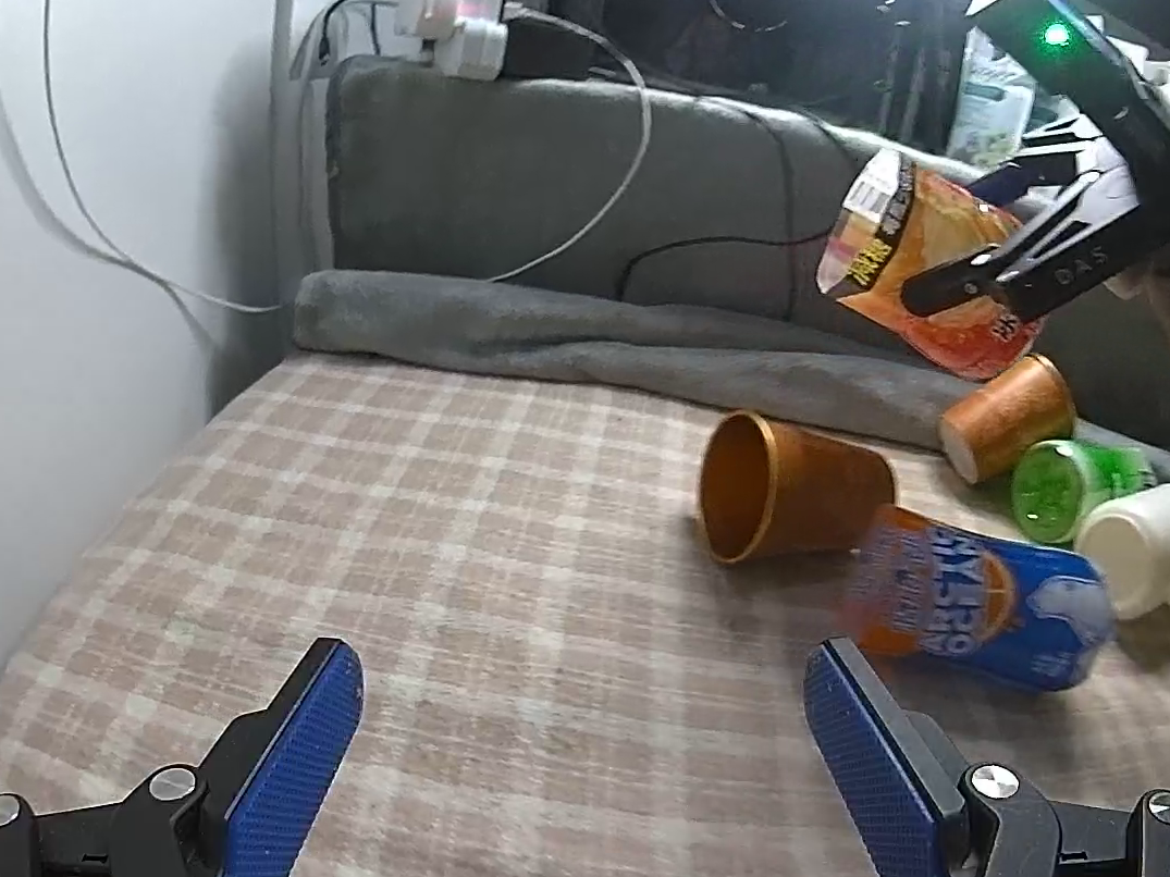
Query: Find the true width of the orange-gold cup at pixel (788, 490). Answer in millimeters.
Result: Approximately 59 mm.
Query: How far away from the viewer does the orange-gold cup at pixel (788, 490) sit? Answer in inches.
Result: Approximately 11.0 in.
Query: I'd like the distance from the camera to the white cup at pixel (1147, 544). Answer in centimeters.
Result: Approximately 26.9 cm.
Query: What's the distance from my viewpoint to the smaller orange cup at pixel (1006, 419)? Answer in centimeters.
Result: Approximately 37.3 cm.
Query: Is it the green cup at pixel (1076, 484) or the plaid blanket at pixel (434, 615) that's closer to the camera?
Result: The plaid blanket.
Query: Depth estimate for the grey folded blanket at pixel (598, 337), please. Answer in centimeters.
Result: Approximately 44.9 cm.
